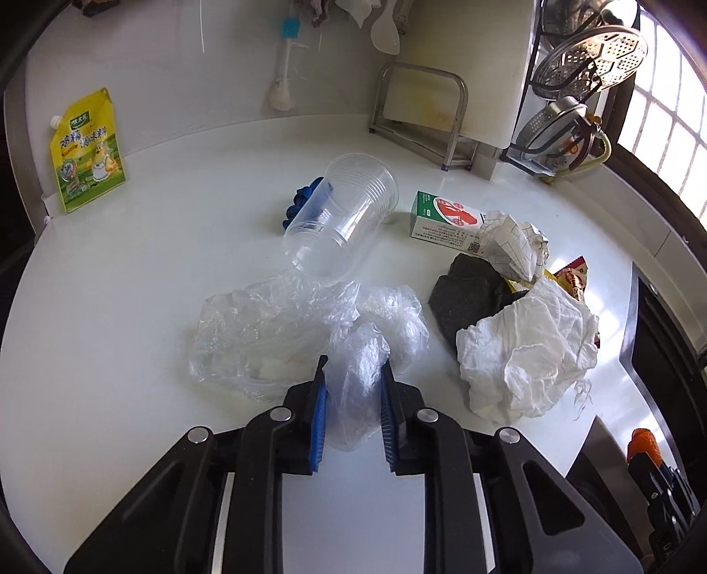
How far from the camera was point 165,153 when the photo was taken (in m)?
0.316

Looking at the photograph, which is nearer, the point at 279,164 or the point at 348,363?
the point at 348,363

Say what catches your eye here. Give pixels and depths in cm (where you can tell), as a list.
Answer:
- white crumpled tissue (525, 353): 12.0 cm
- clear plastic bag (283, 330)
- white counter (132, 274): 17.4 cm
- clear plastic cup (343, 216)
- dark cloth (473, 291): 18.2 cm
- small carton (446, 221): 22.9 cm

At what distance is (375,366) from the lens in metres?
0.104

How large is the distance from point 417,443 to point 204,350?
0.125m

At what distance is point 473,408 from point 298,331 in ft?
0.360

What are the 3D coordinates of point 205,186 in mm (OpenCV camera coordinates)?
(-183, -135, 279)

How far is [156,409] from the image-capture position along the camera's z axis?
11.3 centimetres

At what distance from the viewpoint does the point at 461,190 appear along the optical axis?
35.3cm

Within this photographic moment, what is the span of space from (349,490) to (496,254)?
184mm

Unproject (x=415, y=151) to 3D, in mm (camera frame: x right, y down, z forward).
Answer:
(113, -265, 439)

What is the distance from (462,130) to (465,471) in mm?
440

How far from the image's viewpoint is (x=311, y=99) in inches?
15.92

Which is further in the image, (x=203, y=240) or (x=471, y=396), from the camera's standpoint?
(x=203, y=240)

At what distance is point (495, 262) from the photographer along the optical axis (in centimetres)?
18.8

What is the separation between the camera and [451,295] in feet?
0.601

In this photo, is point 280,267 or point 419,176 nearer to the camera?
point 280,267

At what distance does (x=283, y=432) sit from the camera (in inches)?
2.81
